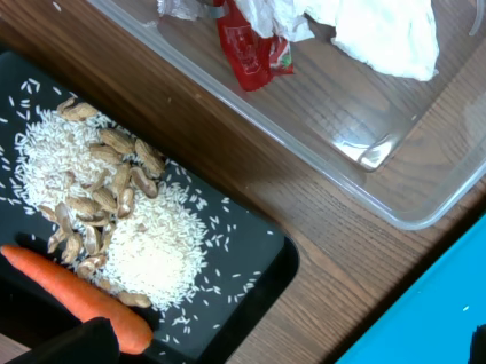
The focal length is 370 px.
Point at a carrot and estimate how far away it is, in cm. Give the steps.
Location: (71, 291)
Opposite edges: (13, 245), (147, 346)
Size in the image = √((147 − 13)² + (346 − 245)²) = 168 px
Physical size ≈ 13.1 cm
Distance from the camera = focal length × physical size / size in the image = 370 × 13.1 / 168 = 28.9 cm
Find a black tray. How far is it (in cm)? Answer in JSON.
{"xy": [259, 263], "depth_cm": 31.0}
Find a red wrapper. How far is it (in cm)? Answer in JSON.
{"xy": [248, 52], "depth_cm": 23.4}
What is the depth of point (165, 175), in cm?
28.5
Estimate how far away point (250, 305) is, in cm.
31.4
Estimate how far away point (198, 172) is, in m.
0.288
